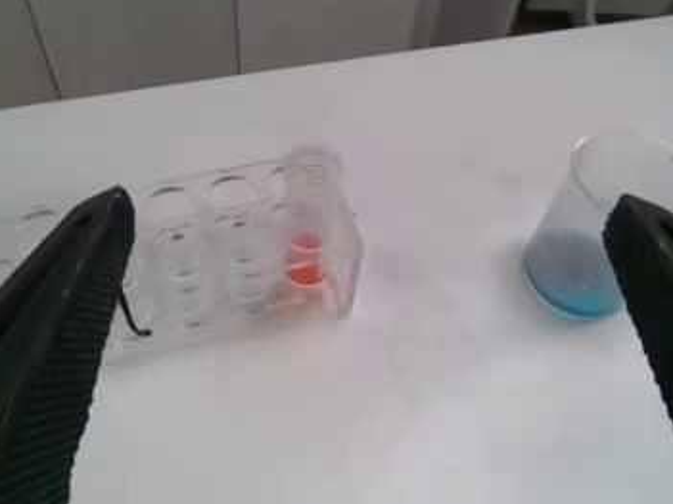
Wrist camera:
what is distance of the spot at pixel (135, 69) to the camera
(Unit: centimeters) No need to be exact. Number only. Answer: 132
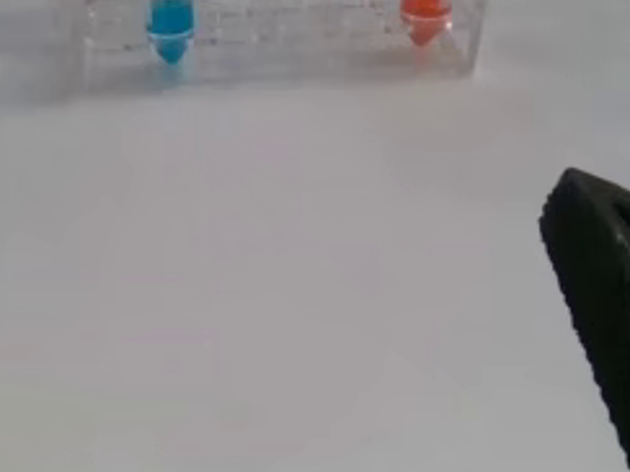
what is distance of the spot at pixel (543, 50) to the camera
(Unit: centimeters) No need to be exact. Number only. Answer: 53
